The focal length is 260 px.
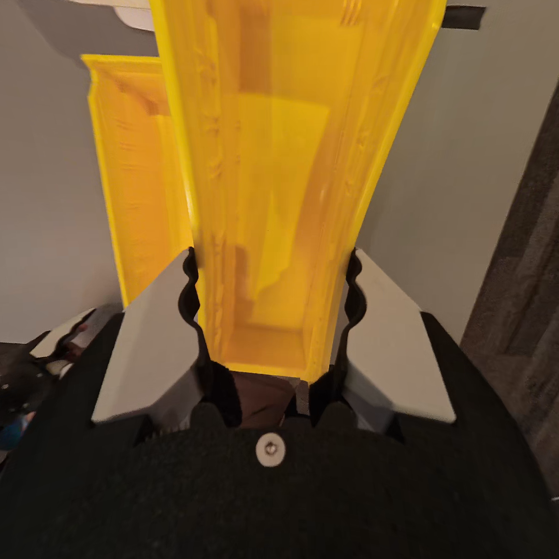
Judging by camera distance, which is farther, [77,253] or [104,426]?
[77,253]

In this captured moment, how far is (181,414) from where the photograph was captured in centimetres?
6.9

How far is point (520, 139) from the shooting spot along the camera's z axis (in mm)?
400

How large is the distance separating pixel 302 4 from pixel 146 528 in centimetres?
24.7

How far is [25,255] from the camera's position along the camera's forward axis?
46.8cm

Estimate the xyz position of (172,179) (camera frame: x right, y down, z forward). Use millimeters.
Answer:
(-167, -154, 388)

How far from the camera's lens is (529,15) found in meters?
0.346

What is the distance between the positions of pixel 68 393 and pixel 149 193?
0.355m

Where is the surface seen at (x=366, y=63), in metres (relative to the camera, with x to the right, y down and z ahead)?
(0.053, -0.135, 0.158)

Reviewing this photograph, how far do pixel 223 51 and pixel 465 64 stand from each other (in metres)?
0.406

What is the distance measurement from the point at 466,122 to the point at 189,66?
1.485ft

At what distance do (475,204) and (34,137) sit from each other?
28.84 inches

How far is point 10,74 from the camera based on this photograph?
0.368 metres

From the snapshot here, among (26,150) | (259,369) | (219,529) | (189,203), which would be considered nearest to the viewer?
(219,529)

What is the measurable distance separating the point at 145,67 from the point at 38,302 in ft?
1.646

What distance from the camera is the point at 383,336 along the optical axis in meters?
0.080

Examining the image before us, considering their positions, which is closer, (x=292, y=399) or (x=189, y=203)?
(x=189, y=203)

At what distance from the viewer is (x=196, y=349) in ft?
0.245

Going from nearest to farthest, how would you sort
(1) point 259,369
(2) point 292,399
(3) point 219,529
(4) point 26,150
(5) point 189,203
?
(3) point 219,529 → (5) point 189,203 → (1) point 259,369 → (4) point 26,150 → (2) point 292,399

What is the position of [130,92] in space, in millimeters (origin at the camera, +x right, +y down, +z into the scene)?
(-183, -228, 304)

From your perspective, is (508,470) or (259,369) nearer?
(508,470)

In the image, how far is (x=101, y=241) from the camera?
459 millimetres

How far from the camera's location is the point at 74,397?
0.062 metres
